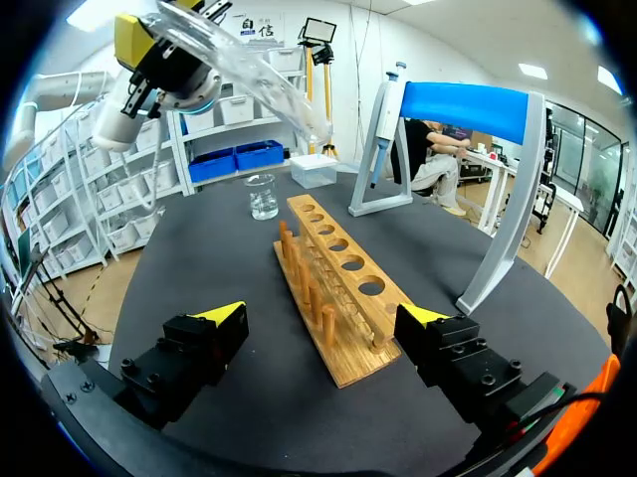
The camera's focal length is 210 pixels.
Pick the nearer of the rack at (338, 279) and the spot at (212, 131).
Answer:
The rack at (338, 279) is nearer the lens.
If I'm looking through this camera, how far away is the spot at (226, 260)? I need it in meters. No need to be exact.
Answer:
About 0.32 meters.
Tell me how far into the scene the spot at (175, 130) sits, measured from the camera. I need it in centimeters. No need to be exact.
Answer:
Somewhere near 127 centimeters.
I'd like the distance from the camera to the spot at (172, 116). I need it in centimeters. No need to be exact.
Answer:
Close to 120 centimeters.
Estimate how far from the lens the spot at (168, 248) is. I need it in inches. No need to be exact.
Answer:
14 inches or so.
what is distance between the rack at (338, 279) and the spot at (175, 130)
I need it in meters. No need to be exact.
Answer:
1.86 meters or so.
